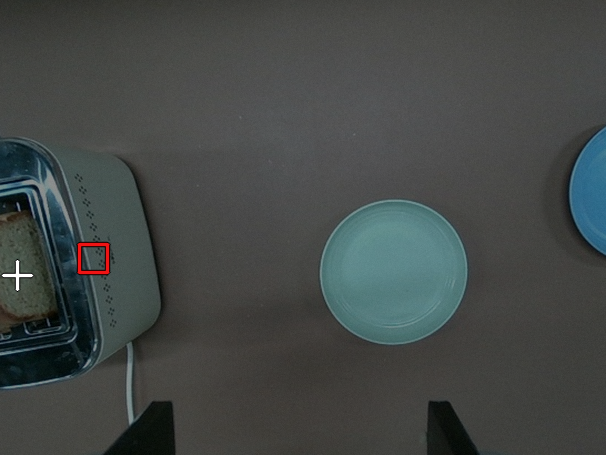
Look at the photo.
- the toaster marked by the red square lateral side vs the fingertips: Left.
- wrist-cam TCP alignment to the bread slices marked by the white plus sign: Left by 0.290 m, up by 0.013 m.
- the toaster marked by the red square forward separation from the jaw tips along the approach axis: 0.283 m.
